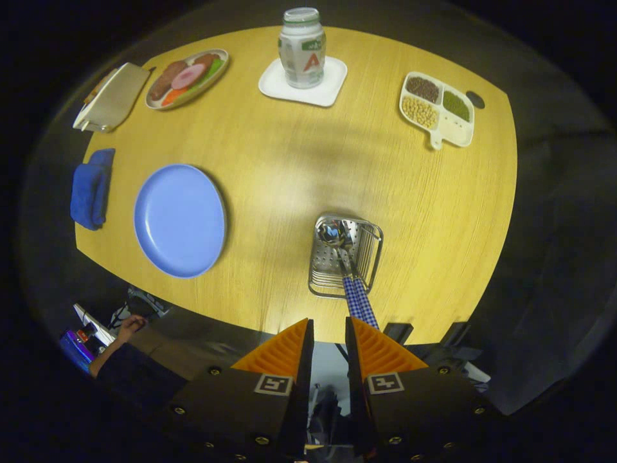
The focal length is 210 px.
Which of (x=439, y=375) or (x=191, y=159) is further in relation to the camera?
(x=191, y=159)

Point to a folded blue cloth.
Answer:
(91, 188)

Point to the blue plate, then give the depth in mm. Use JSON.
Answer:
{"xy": [180, 220], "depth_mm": 315}

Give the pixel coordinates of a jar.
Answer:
(303, 47)

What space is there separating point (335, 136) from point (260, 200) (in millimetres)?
161

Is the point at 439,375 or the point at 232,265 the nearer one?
the point at 439,375

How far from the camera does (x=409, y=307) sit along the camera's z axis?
1.092 ft

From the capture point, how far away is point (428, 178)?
0.982 feet

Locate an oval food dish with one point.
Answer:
[187,78]

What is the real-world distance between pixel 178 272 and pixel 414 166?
0.444m

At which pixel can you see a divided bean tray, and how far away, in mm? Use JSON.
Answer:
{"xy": [438, 108], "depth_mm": 262}

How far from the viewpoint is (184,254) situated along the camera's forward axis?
320 mm

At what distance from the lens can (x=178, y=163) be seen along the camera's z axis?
0.933ft

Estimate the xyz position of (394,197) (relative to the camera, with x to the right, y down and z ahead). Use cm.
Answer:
(13.2, -6.3, 30.6)

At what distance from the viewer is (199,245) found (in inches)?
12.53

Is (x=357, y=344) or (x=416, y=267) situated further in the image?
(x=416, y=267)

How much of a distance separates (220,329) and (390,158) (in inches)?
23.14

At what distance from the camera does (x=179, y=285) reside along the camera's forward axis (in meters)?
0.338

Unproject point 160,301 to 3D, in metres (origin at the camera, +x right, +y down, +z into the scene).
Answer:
(-0.762, 0.387, 0.816)

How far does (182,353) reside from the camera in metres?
0.330

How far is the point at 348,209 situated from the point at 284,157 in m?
0.135

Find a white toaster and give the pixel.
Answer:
(112, 96)

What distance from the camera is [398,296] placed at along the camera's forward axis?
330 mm
